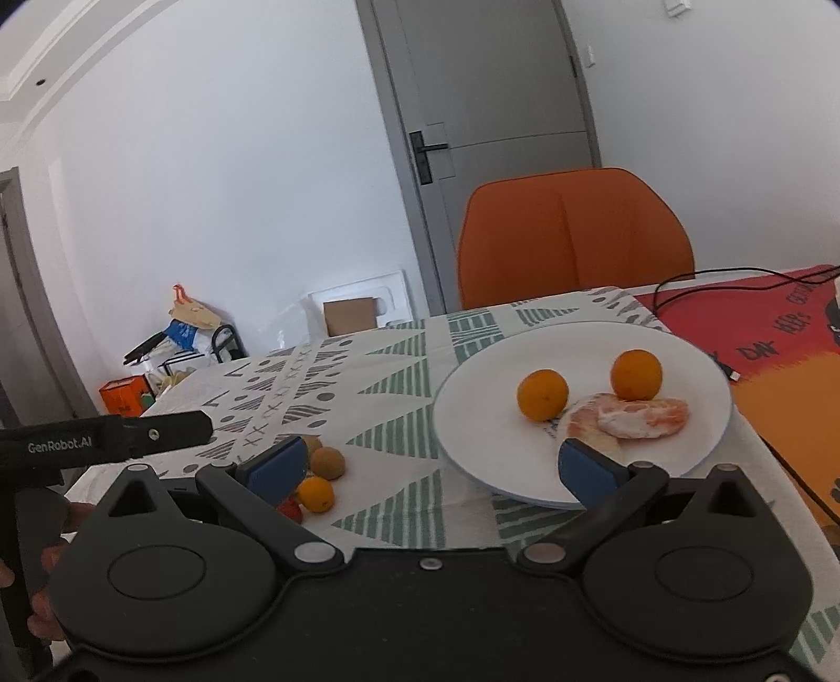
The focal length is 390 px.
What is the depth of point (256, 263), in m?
1.708
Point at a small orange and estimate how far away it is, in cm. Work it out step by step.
Position in the image: (544, 392)
Opposite edges: (523, 414), (561, 376)
Apparent size = √((561 − 523)² + (414 − 376)²) = 54 px
Physical size ≈ 3.8 cm
Distance = focal length × physical size / apparent size = 390 × 3.8 / 54 = 27.4 cm
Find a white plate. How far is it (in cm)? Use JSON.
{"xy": [508, 453], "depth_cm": 25.1}
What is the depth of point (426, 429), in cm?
30.5
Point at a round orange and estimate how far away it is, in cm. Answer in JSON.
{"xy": [316, 496], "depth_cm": 23.8}
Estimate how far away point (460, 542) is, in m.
0.201
